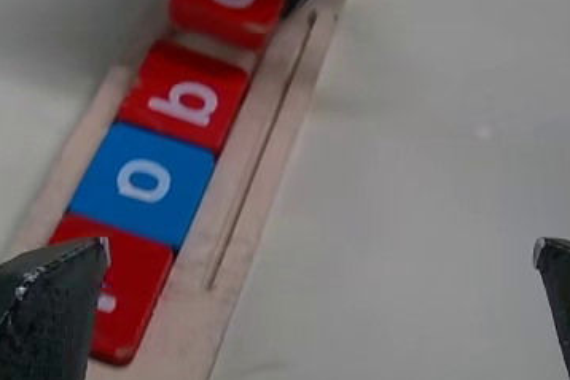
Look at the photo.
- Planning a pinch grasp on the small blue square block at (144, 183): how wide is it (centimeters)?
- Approximately 3.1 cm.
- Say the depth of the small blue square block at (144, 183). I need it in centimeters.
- That's 17.1 cm.
